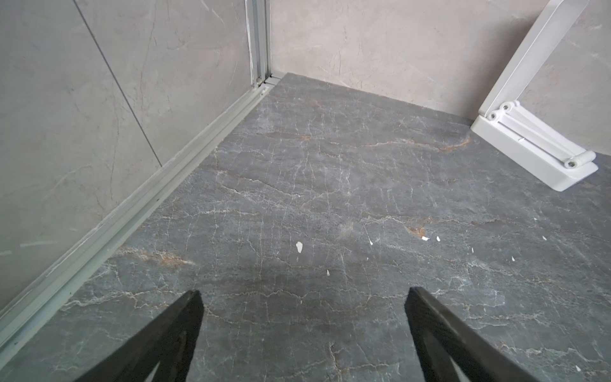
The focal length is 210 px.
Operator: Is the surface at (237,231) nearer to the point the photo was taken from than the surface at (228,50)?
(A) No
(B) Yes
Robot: (B) Yes
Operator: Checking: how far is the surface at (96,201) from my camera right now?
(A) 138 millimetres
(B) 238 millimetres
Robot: (B) 238 millimetres
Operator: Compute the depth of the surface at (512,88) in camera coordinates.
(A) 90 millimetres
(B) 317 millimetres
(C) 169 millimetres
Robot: (B) 317 millimetres
